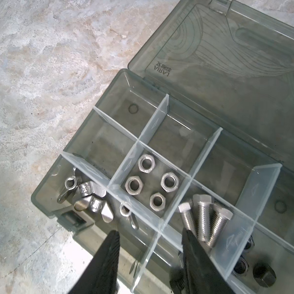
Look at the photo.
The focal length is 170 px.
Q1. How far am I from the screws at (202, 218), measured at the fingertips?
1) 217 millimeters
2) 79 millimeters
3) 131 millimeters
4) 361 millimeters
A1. 3)

